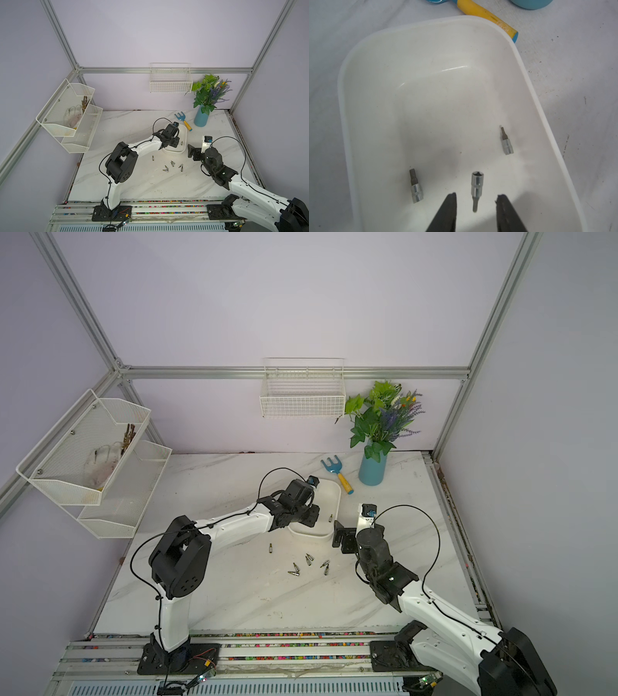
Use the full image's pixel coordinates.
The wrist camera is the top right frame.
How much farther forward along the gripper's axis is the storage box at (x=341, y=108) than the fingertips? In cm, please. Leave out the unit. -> 4.3
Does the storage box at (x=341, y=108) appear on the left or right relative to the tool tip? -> left
